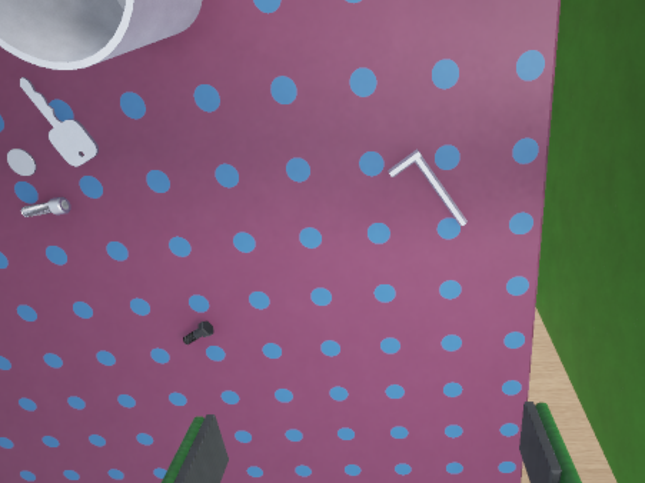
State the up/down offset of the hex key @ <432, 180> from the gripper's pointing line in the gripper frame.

Up 8 mm.

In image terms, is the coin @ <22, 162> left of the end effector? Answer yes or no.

Yes.

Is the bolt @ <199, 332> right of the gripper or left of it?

Left.

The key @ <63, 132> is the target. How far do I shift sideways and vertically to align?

Left 219 mm, up 38 mm.

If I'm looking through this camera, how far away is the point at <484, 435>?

439 mm.

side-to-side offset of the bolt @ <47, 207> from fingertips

Left 245 mm.

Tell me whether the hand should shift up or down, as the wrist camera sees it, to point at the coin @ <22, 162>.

Up.

